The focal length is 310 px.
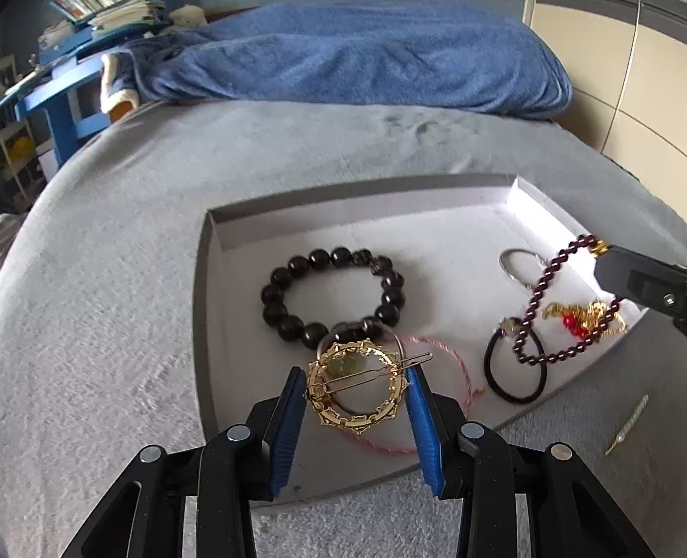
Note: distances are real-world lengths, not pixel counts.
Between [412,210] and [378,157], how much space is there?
5.35 inches

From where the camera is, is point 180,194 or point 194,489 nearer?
point 194,489

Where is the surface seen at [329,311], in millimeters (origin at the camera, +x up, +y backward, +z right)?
(-19, -180, -9)

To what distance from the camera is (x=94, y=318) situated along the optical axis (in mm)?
165

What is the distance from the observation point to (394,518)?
9.8 centimetres

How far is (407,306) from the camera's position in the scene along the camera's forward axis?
0.184 m

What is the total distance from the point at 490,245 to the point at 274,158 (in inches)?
10.33

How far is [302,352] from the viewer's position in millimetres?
158

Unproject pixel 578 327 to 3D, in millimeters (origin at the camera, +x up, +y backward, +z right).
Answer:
(-31, -165, 164)

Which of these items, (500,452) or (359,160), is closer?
(500,452)

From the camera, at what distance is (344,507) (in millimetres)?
103

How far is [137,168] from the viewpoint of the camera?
34.6 centimetres

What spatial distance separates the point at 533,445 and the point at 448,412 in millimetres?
84

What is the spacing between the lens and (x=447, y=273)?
20.7 cm

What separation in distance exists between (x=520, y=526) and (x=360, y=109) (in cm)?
72.0

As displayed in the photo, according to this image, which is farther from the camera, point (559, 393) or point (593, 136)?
point (593, 136)

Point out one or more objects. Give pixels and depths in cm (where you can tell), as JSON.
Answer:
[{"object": "dark red bead bracelet", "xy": [539, 299]}, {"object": "blue blanket", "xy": [367, 60], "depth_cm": 63.8}, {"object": "black bead bracelet", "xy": [333, 294]}, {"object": "round gold hair clip", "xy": [355, 391], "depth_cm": 14.1}, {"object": "grey tray", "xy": [357, 192], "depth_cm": 23.0}, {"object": "grey bedcover", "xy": [109, 319], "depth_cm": 16.7}]

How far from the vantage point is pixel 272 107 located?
22.63 inches
